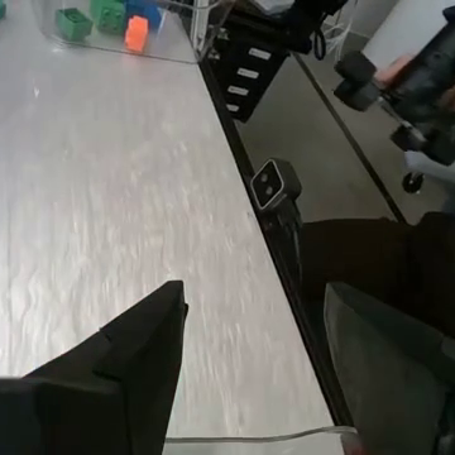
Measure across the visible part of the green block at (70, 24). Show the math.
True span ≈ 4.1 cm
Edges: (57, 24), (91, 24)
Span in the image = 91 − 57 = 34 px
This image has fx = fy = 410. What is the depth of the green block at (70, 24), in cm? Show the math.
Depth = focal length × true span / span in the image = 410 × 4.1 / 34 = 49.4 cm
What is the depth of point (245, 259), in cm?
41.2
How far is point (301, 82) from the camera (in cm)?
265.3
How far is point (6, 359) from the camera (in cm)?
27.1
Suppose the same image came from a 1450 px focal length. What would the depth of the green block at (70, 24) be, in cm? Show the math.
Depth = focal length × true span / span in the image = 1450 × 4.1 / 34 = 174.9 cm
